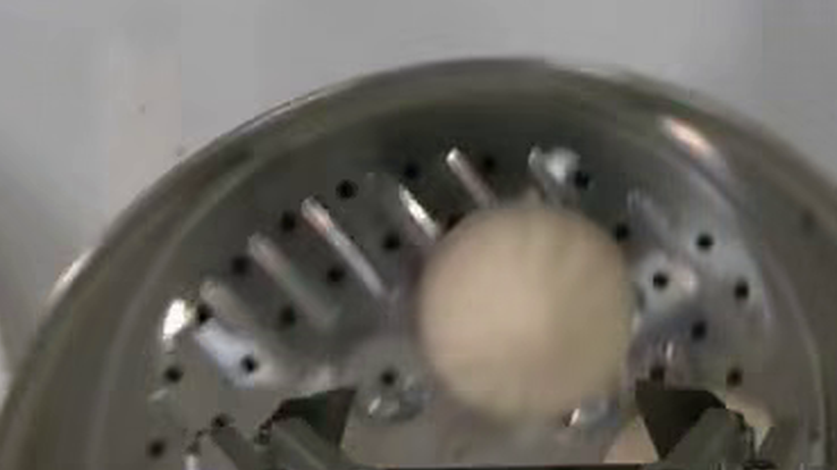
**How wide is the steamed baozi, so I know how far to open the claw, in cm? Just the number.**
7.2

